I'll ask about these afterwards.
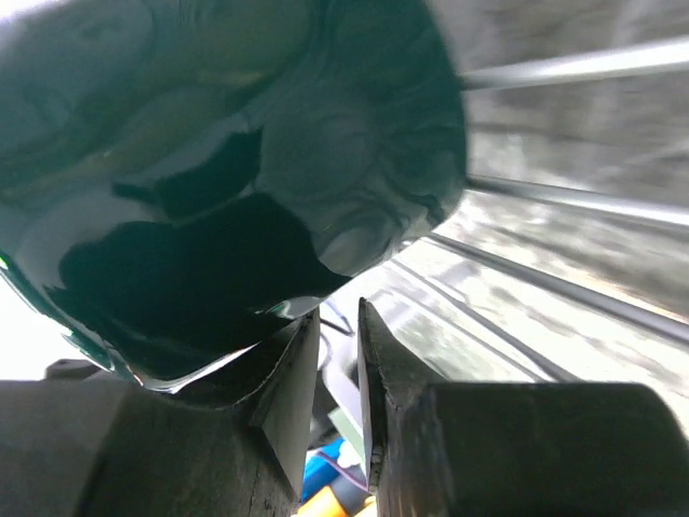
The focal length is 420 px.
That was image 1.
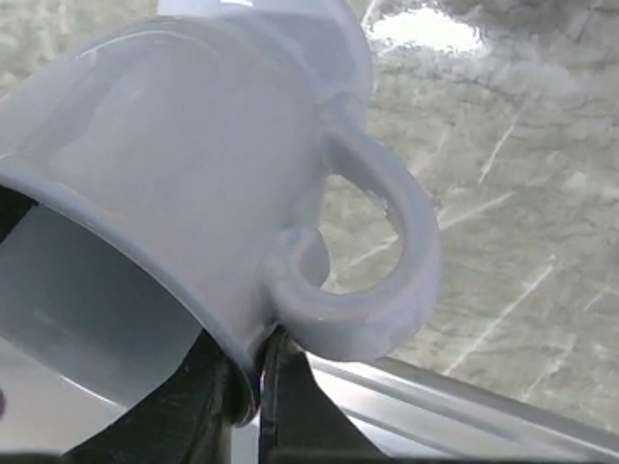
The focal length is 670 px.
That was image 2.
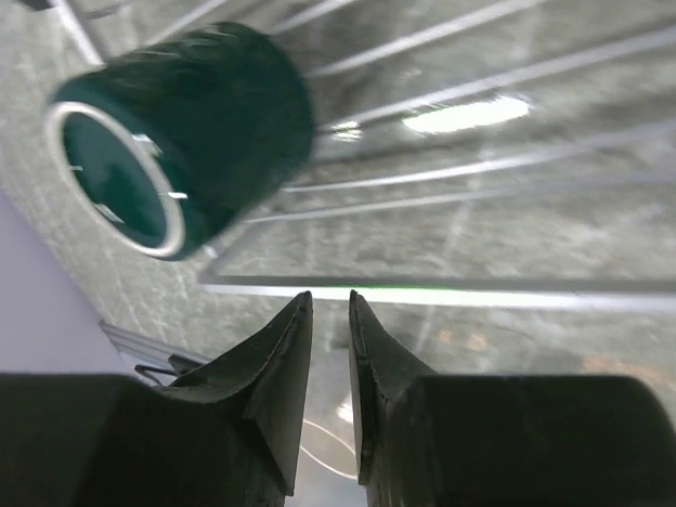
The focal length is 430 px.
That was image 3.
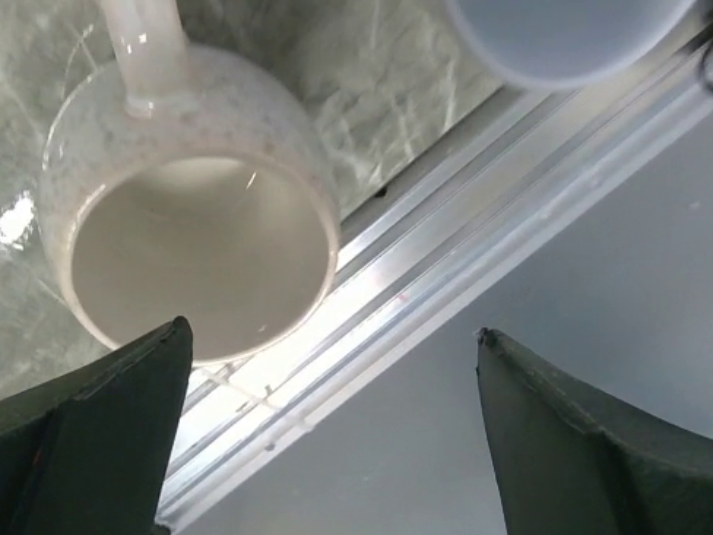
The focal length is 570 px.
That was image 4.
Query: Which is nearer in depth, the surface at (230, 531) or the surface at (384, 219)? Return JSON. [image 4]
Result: {"result": "surface at (384, 219)"}
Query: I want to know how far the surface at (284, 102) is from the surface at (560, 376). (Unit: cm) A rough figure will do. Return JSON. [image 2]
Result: {"result_cm": 25}
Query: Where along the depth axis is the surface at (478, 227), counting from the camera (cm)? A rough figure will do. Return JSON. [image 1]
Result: {"result_cm": 20}
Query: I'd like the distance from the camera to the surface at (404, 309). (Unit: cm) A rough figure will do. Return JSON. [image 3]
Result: {"result_cm": 33}
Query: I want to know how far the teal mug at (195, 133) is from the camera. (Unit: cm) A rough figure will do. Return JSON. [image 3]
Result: {"result_cm": 15}
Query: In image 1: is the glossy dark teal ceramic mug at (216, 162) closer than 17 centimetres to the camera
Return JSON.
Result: {"result": true}
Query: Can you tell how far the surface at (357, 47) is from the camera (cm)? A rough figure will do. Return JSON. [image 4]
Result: {"result_cm": 23}
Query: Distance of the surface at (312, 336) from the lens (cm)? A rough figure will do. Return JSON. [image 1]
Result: {"result_cm": 14}
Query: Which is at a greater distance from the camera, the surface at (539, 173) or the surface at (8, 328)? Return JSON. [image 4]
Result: {"result": "surface at (539, 173)"}
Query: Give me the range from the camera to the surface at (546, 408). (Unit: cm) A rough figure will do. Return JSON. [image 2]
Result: {"result_cm": 35}
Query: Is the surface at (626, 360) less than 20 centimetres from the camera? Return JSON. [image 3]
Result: {"result": false}
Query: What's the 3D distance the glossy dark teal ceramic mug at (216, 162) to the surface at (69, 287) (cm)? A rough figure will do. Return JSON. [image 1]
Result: {"result_cm": 3}
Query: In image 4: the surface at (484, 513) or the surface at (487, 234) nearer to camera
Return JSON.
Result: {"result": "surface at (487, 234)"}
